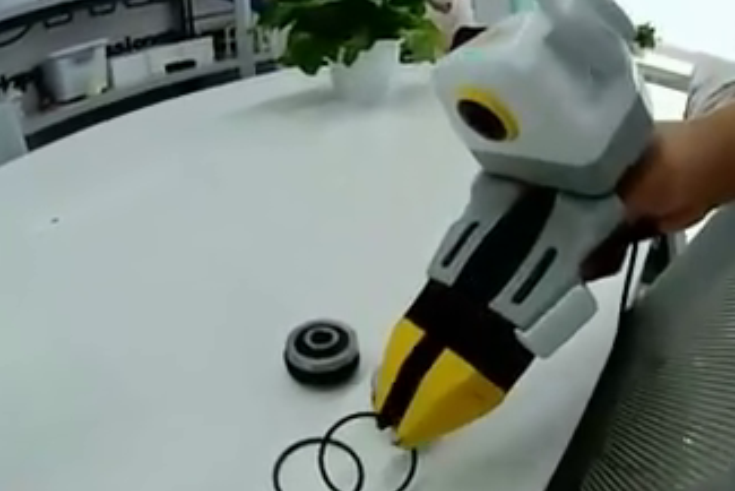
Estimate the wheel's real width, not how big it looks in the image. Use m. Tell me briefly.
Best guess: 0.043 metres.

